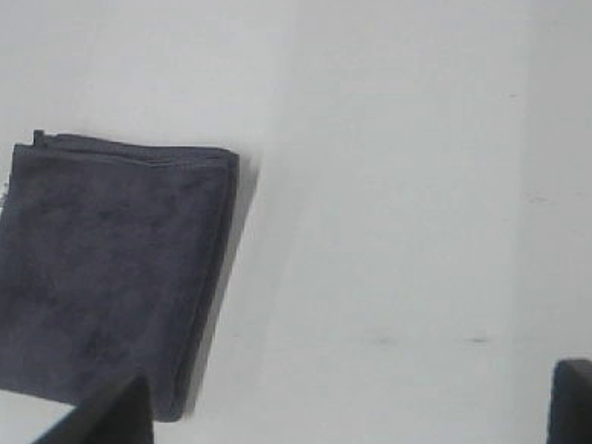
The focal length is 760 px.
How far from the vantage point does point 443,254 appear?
0.415 meters

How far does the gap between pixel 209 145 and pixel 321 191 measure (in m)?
0.081

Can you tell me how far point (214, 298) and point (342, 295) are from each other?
7.9 centimetres

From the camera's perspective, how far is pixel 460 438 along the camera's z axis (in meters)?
0.381

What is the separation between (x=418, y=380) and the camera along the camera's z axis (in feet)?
1.304

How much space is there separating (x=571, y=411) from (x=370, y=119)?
360 mm

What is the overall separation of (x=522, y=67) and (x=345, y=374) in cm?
20.1

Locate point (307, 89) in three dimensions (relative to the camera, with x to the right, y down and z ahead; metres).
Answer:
(0.007, -0.083, 0.476)

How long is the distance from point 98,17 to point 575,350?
38.0cm

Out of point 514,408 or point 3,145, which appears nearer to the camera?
point 514,408

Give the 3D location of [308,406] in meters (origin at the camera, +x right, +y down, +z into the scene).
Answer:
(0.007, 0.100, 0.412)

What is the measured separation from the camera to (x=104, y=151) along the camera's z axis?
489 millimetres

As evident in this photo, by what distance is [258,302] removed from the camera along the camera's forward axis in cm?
44.6

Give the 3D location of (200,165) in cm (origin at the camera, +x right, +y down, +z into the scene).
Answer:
(-5.7, -3.4, 46.5)

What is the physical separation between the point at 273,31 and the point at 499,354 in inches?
9.83

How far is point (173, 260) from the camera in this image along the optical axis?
1.490 feet

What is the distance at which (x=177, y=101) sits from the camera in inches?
19.68

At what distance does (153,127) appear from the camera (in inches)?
19.67

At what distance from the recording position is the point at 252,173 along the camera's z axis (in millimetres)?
472
